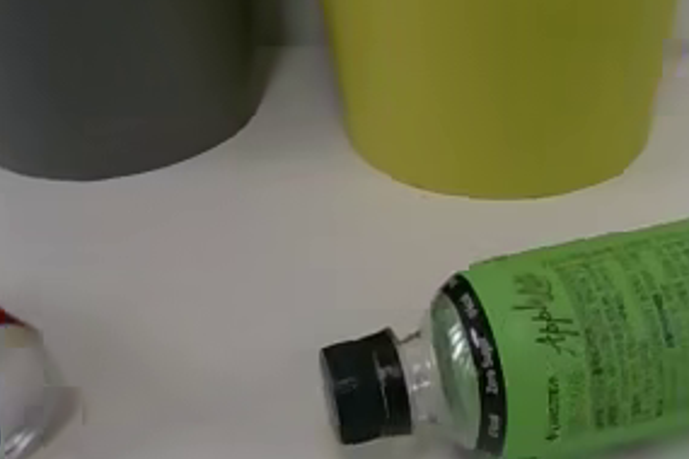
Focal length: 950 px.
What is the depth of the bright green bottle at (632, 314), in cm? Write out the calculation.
Real span ≈ 6.4 cm
Edges: (615, 232), (658, 440)
Span in pixels = sqrt((658 - 615)^2 + (440 - 232)^2) = 212 px
Distance = focal length * real span / span in pixels = 950 * 6.4 / 212 = 28.7 cm
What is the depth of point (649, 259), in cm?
28.5
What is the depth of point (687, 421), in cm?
28.3
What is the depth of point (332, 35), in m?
0.47
